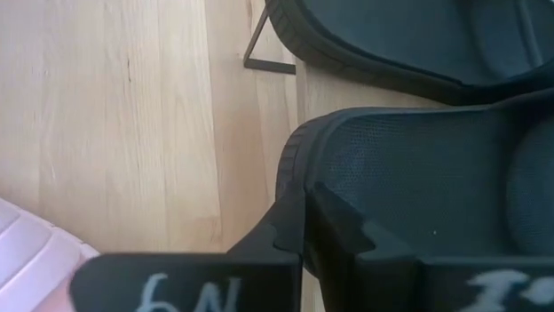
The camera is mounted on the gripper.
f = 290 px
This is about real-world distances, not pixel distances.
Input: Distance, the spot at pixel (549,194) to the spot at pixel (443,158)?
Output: In the real scene, the spot at pixel (549,194) and the spot at pixel (443,158) are separated by 0.066 metres, point to point.
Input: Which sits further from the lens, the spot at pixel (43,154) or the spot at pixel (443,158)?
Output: From the camera's viewpoint, the farther of the spot at pixel (443,158) and the spot at pixel (43,154) is the spot at pixel (43,154).
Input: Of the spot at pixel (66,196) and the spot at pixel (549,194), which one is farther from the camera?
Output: Ranking the spot at pixel (549,194) and the spot at pixel (66,196) by depth, the farther comes out as the spot at pixel (66,196).
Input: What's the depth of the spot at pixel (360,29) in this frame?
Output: The depth of the spot at pixel (360,29) is 0.139 metres.
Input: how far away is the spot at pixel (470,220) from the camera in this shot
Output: The distance between the lens and the spot at pixel (470,220) is 0.165 metres.
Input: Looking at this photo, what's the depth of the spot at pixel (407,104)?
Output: The camera is separated from the spot at pixel (407,104) by 0.168 metres.
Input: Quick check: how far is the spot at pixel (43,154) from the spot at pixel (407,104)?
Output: The spot at pixel (43,154) and the spot at pixel (407,104) are 0.273 metres apart.
